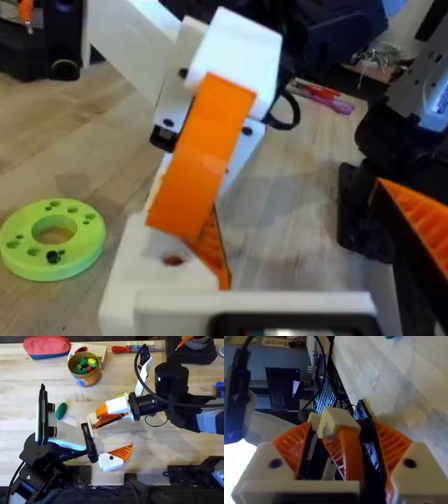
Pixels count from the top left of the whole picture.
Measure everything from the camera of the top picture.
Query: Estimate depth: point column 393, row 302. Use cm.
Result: Maybe 37 cm.
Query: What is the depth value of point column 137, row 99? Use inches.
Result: I'd estimate 24 in.
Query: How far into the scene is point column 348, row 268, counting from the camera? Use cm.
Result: About 39 cm from the camera.
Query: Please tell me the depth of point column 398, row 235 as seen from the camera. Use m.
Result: Depth: 0.14 m.
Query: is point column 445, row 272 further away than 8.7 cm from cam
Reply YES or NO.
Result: YES
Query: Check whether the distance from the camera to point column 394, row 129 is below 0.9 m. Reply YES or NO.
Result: YES
